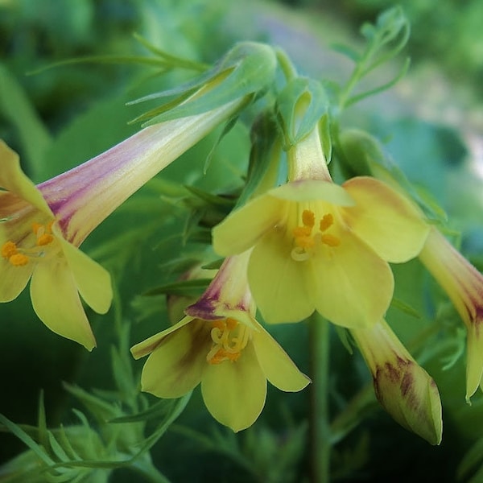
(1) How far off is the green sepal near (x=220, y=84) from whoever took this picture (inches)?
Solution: 5.0 inches
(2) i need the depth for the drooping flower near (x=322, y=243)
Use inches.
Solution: 4.5 inches
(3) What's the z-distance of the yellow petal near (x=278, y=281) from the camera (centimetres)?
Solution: 11.0 centimetres
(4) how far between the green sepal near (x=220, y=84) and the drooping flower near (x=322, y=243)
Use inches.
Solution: 1.0 inches
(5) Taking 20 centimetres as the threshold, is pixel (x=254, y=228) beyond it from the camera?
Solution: Nope
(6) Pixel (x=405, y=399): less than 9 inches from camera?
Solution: Yep
